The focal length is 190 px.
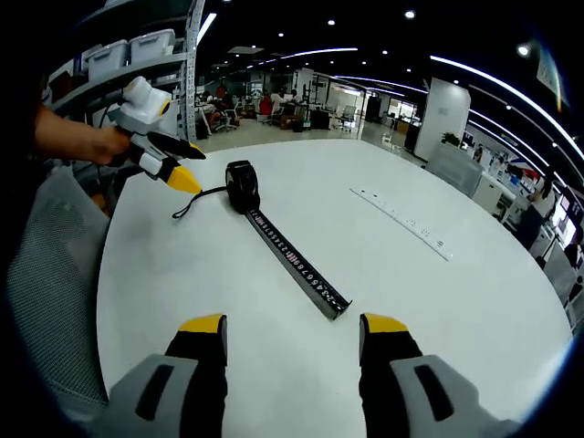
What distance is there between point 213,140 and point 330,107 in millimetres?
3792

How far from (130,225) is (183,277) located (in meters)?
0.207

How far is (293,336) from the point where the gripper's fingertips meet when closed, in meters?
0.085

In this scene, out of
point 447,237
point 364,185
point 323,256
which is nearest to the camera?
point 323,256

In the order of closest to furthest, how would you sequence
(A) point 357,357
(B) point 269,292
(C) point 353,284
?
(A) point 357,357 < (B) point 269,292 < (C) point 353,284

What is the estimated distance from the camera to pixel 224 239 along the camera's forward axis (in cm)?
29.3

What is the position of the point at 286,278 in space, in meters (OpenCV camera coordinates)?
(-0.013, 0.070, 0.249)

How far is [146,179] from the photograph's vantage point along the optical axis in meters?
0.449

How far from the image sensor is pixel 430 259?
0.299 meters

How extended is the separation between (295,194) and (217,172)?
0.772 ft

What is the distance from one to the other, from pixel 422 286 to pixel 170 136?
0.492m

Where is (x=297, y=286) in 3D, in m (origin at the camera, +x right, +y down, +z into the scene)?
(0.001, 0.078, 0.240)

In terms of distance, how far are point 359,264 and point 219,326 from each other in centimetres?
23.9

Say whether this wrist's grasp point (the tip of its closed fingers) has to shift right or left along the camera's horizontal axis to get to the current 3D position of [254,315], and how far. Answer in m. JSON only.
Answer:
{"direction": "left", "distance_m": 0.052}

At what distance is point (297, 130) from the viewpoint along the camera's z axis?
436.9 centimetres

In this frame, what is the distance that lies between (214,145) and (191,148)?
3.449 meters

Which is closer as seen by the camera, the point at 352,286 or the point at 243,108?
the point at 352,286

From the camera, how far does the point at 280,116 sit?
4516 mm

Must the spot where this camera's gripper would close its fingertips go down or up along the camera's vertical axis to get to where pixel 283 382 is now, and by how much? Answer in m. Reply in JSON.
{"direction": "down", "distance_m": 0.092}

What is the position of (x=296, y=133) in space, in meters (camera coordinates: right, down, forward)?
(0.000, -2.173, 4.171)

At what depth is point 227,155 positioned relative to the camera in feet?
1.979

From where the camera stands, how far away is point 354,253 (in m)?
0.298

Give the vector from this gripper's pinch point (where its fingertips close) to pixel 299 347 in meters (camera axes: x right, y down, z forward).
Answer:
(0.000, 0.067, 0.052)

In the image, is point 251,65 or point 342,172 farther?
point 251,65

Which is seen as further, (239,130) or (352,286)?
(239,130)

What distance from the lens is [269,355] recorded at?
6.56 inches

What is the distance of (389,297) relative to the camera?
0.235m
